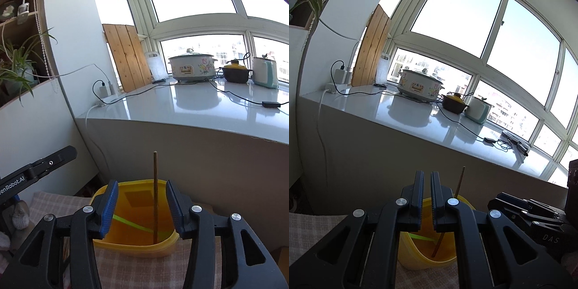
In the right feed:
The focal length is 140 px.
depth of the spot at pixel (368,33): 42.6 cm
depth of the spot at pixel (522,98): 99.5 cm
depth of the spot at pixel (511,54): 84.3 cm
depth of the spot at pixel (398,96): 65.0 cm
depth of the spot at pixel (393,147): 29.7 cm
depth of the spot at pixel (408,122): 35.4 cm
